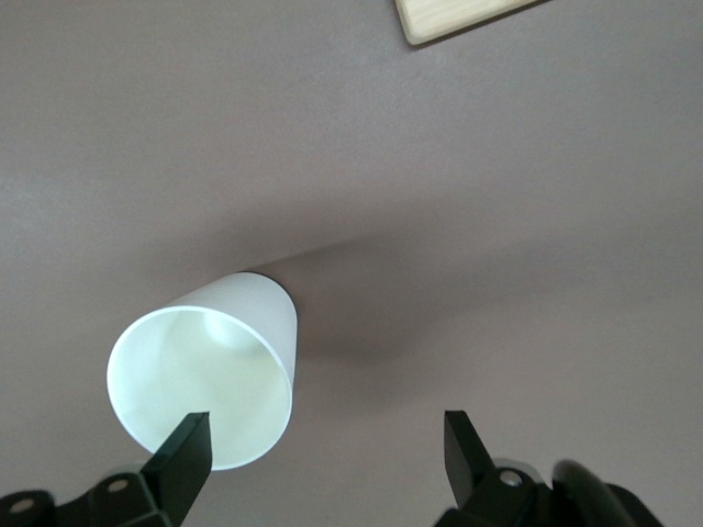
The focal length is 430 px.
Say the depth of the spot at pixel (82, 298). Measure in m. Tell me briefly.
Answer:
The spot at pixel (82, 298) sits 0.249 m from the camera.
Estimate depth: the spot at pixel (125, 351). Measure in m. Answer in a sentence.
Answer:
Seen from the camera, the spot at pixel (125, 351) lies at a depth of 0.181 m.
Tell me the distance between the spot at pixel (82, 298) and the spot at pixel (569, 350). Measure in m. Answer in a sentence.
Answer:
Taking depth into account, the spot at pixel (82, 298) and the spot at pixel (569, 350) are 0.290 m apart.
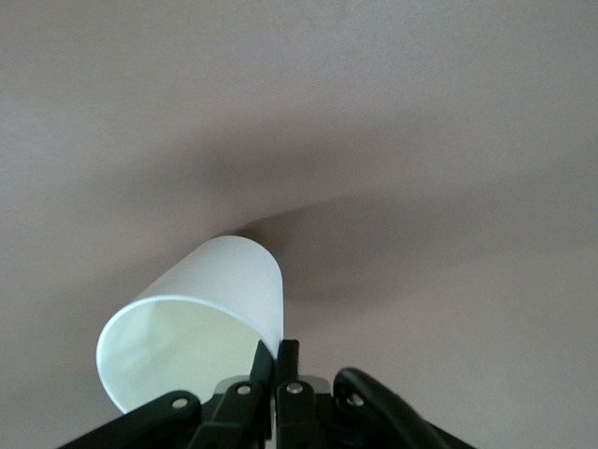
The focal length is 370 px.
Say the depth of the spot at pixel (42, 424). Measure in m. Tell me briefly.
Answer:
The spot at pixel (42, 424) sits 0.295 m from the camera.
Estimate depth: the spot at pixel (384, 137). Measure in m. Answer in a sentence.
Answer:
Seen from the camera, the spot at pixel (384, 137) lies at a depth of 0.199 m.
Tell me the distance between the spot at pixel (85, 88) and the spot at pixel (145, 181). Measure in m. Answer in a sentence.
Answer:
Taking depth into account, the spot at pixel (85, 88) and the spot at pixel (145, 181) are 0.058 m apart.
